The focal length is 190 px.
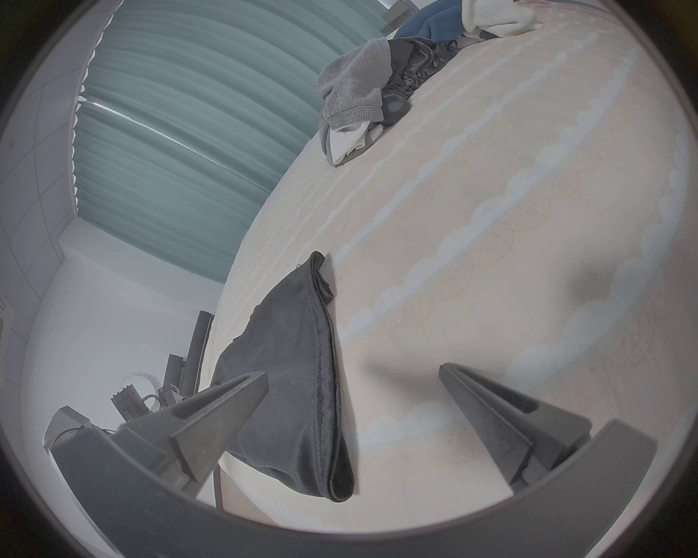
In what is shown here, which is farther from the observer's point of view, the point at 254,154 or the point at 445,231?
the point at 254,154

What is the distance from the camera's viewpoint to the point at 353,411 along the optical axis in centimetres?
10.9

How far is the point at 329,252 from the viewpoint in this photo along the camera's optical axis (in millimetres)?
210

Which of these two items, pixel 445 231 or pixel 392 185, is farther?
pixel 392 185

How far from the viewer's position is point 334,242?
0.688 ft

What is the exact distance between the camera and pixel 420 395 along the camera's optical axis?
84 mm

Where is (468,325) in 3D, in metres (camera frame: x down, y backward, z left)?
(0.023, -0.081, -0.058)

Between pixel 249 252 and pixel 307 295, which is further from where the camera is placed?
pixel 249 252

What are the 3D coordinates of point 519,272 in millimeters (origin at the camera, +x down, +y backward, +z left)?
(-3, -70, -80)

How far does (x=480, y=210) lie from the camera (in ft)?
0.31

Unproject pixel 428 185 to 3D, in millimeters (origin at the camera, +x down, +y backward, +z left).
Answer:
(-74, -134, -63)

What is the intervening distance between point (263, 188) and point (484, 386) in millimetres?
1839

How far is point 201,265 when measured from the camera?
205.1cm

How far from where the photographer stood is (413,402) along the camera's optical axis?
0.280ft

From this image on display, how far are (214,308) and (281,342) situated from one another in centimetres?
261.0

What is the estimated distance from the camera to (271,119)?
1.06 meters

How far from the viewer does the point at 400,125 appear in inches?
8.08

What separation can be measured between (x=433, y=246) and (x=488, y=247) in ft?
0.11

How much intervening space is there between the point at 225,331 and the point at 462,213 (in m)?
0.70

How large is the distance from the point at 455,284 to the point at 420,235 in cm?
4.6

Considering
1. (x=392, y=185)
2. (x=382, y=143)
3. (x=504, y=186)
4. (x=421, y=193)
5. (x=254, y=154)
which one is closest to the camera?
(x=504, y=186)

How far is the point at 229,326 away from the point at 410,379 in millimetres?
603

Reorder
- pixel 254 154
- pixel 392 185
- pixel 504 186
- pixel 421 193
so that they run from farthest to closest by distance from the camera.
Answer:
pixel 254 154 > pixel 392 185 > pixel 421 193 > pixel 504 186
